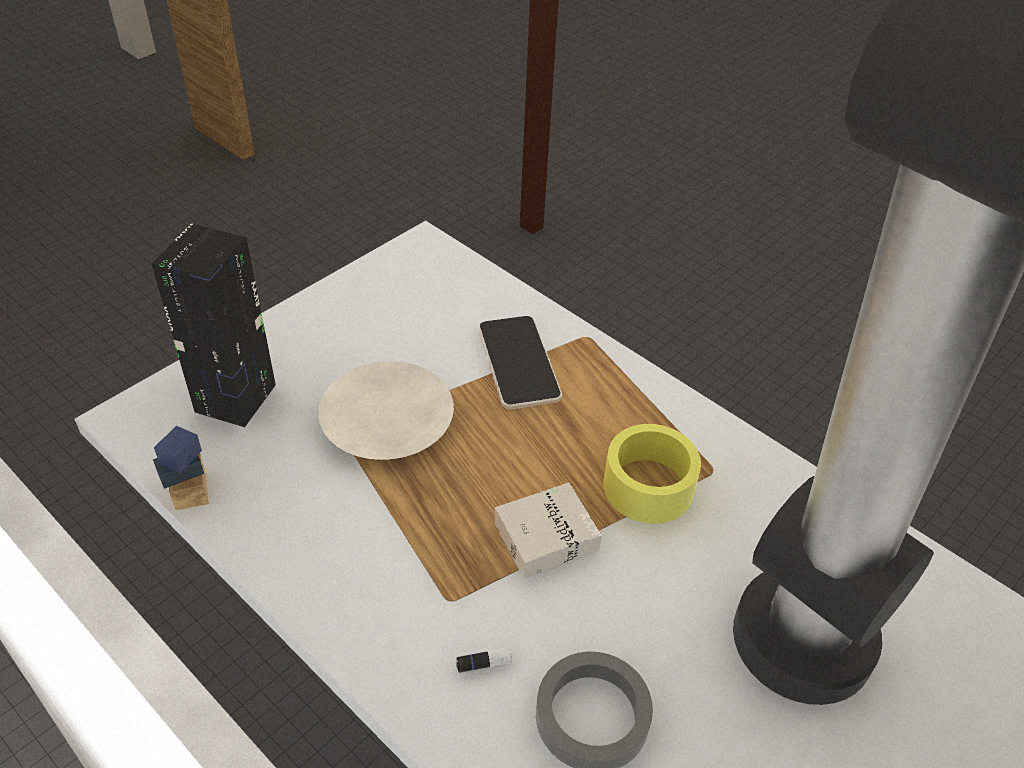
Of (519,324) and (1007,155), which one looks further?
(519,324)

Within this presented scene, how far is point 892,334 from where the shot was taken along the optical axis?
1.875ft

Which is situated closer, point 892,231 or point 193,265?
point 892,231

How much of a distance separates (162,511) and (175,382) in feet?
0.596

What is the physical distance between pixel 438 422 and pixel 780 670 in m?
0.446

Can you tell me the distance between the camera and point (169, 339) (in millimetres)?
2242

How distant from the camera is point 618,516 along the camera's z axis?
103.6 cm

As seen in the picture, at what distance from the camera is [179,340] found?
40.91 inches

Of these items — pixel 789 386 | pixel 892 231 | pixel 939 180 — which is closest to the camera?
pixel 939 180

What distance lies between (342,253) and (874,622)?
75.05 inches

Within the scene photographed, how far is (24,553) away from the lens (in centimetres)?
45.2

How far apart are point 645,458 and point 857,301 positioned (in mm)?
1524

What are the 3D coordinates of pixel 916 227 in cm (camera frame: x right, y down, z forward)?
(21.0, -8.1, 51.2)

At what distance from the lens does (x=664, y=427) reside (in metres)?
1.062

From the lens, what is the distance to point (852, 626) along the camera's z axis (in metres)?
0.795

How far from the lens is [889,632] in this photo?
95.2cm

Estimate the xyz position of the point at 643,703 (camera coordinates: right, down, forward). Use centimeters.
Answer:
(11.6, 28.1, 86.7)
